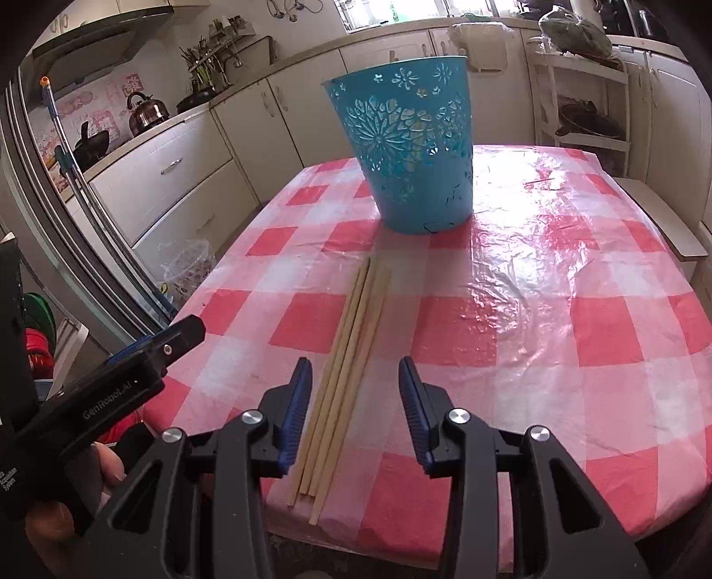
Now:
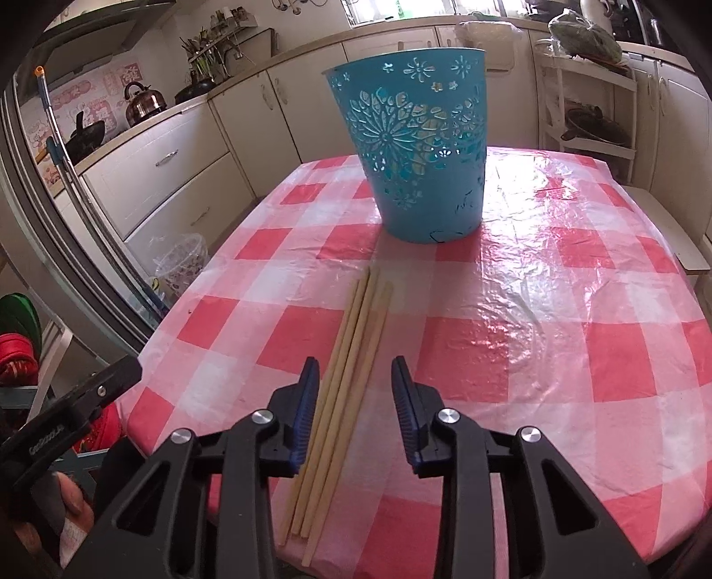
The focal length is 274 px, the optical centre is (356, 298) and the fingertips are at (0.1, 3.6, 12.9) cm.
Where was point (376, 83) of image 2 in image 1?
[368, 92]
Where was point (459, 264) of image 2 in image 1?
[451, 250]
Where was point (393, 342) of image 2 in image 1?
[391, 320]
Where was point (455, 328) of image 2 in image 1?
[447, 305]
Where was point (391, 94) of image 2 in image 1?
[382, 101]
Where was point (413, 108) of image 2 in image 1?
[402, 112]
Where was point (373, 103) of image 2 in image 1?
[367, 109]
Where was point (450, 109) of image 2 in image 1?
[434, 112]
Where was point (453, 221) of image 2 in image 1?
[444, 213]
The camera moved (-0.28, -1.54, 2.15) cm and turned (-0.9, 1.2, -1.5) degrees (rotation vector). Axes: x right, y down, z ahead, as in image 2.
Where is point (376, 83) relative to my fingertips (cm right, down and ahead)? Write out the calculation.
Same point in image 1: (368, 92)
Lens distortion: too large to triangulate
Estimated depth ≈ 13.1 cm
Right of the camera ≈ 1.2 cm
Down from the camera ≈ -13.3 cm
Offset = (right, down, depth) - fingertips = (1.2, -13.3, 13.1) - (0.1, 3.6, 12.9) = (1.1, -16.9, 0.2) cm
Is that point where the fingertips would close? no
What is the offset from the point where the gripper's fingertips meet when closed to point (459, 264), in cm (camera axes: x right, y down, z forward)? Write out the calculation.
Same point in image 1: (451, 250)
Lens distortion: small
With the camera's turn undone = (451, 250) rotated by (0.9, -1.2, 1.5) degrees = (446, 248)
Shift in y = 248 - 264 = -16 px
Pixels from centre = 248 - 298 = -50 px
Depth = (focal length * move down - pixels from centre * move ahead) / shift = (274 * (-1.54) - (-50) * 2.15) / (-16) = (-421.96 - (-107.5)) / (-16) = -314.46 / (-16) = 19.7 cm
Right of the camera ≈ 7.8 cm
Down from the camera ≈ -2.6 cm
Offset = (right, down, depth) - fingertips = (7.8, -2.6, 19.7) - (0.1, 3.6, 12.9) = (7.7, -6.2, 6.8) cm
Is that point where the fingertips would close? no
